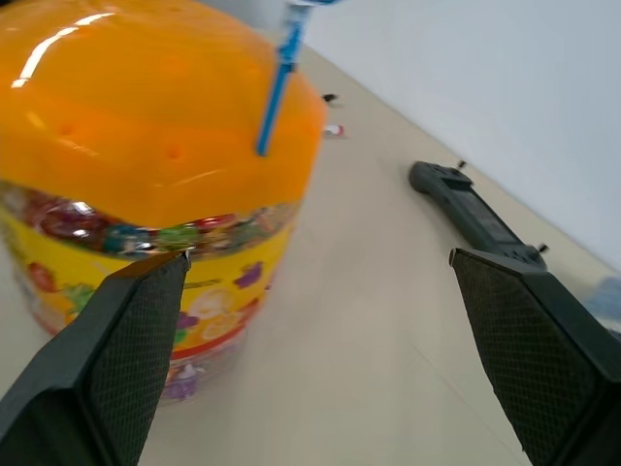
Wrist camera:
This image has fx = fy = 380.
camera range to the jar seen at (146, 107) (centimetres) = 11.2
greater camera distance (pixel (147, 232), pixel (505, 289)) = pixel (147, 232)
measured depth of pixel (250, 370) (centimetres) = 27.1
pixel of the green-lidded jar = not found
